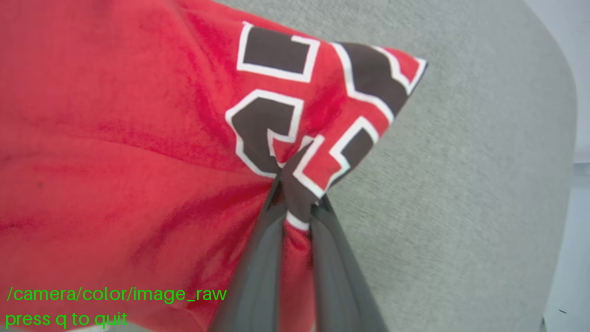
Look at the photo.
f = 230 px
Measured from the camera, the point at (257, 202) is 0.107 metres away.
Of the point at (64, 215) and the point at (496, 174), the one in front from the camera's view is the point at (64, 215).
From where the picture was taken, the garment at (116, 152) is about 0.093 metres away.
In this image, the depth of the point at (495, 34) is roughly 0.205 metres.
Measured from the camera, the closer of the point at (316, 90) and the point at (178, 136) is the point at (316, 90).
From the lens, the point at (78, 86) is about 0.089 metres away.
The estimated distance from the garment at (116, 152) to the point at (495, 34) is 0.311 metres.
